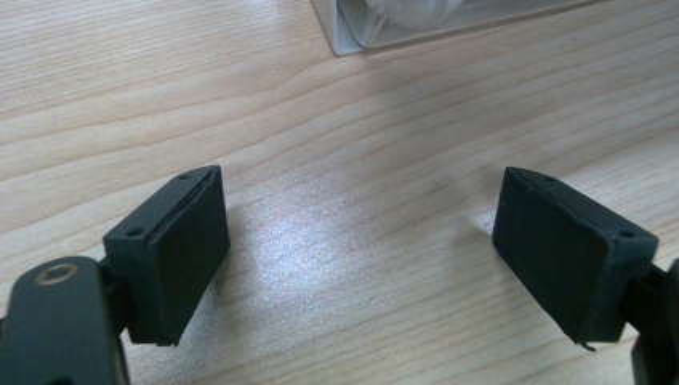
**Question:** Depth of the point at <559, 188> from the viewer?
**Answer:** About 7.9 centimetres from the camera.

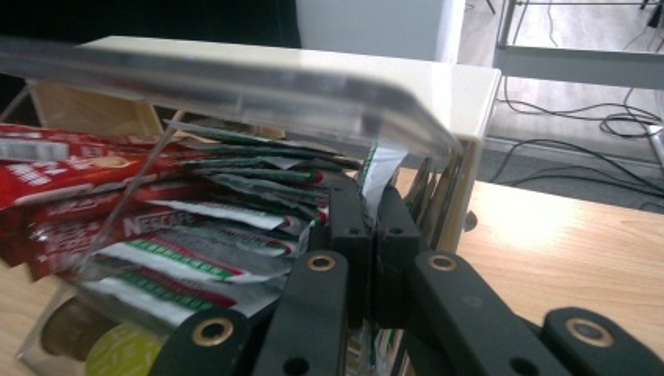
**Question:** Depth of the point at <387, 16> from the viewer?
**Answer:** About 164.7 centimetres from the camera.

